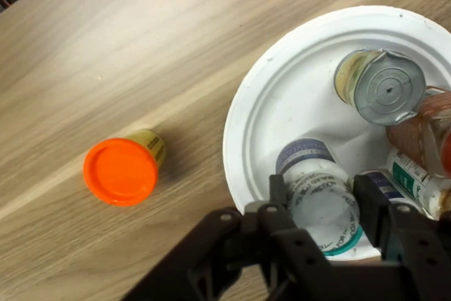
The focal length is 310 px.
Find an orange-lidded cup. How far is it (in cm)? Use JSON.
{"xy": [124, 159], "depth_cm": 21.8}
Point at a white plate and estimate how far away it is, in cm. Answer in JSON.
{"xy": [288, 105], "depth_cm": 25.5}
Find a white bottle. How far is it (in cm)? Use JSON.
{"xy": [440, 195], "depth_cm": 20.2}
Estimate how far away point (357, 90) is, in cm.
18.9
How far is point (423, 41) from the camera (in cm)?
22.5
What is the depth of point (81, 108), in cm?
25.7
